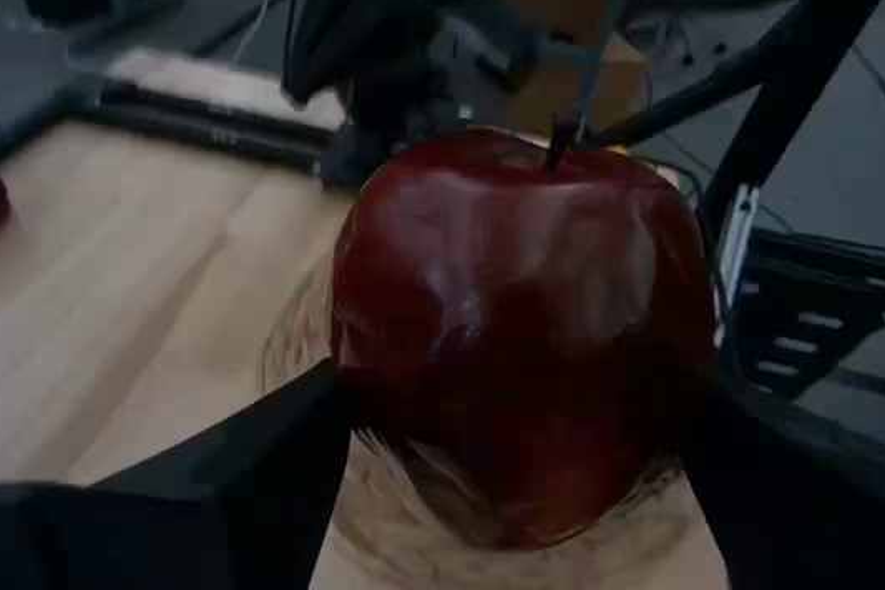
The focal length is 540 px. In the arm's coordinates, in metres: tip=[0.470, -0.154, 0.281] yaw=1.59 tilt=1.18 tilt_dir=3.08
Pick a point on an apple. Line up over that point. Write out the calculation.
Apple: at (520, 331)
Spot straight below the gripper: (520, 389)
Error right in the picture ≈ -0.007 m
Error up in the picture ≈ -0.013 m (measured in the arm's xy plane; from this camera angle, the point appears above the landing spot)
Picture right, in the arm's axes = (cos(yaw), sin(yaw)) = (cos(1.59), sin(1.59)) = (-0.019, 1.000)
Picture up, in the arm's axes = (-sin(yaw), cos(yaw)) = (-1.000, -0.019)
Move = error right * picture right + error up * picture up = -0.007 * (-0.019, 1.000) + (-0.013) * (-1.000, -0.019) = (0.013, -0.007) m
Target = tip + move = (0.470, -0.154) + (0.013, -0.007) = (0.483, -0.161) m
Distance to move = sqrt(0.013^2 + (-0.007)^2) = 0.015 m
Lined up to begin with (within 0.02 m)? 0.015 < 0.02, so yes
